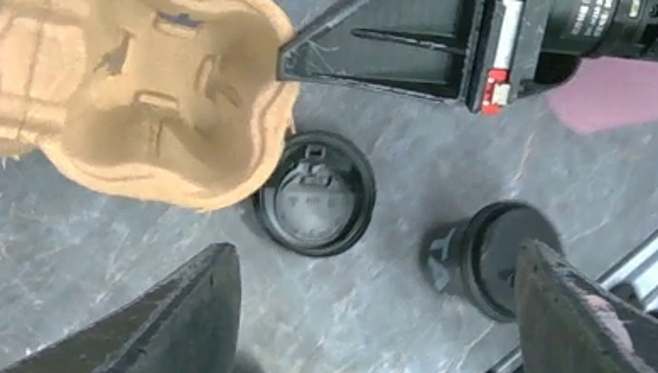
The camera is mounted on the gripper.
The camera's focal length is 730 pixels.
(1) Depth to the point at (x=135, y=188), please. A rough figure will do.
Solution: Its depth is about 32 cm.
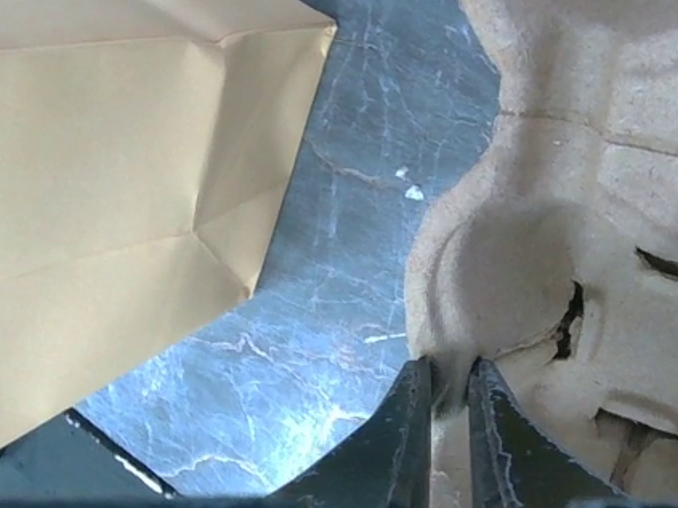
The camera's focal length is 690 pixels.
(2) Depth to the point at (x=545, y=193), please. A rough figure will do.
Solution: Its depth is about 13 cm.
